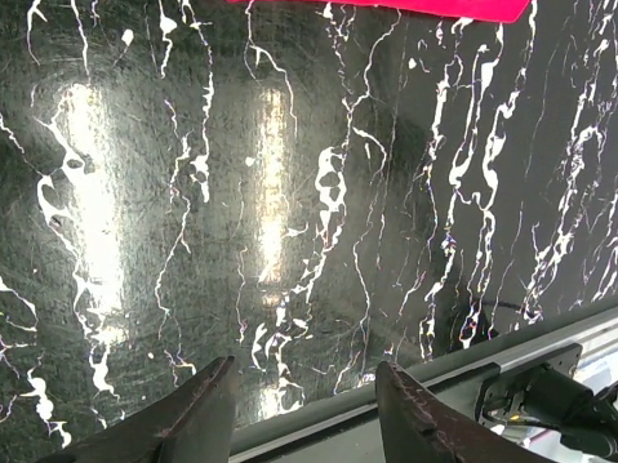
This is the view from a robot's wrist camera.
- how far do the fingers have to go forward to get to the red cloth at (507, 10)
- roughly 0.304 m
- Which way should I jog the tool to line it up with the red cloth, left or right?
- right
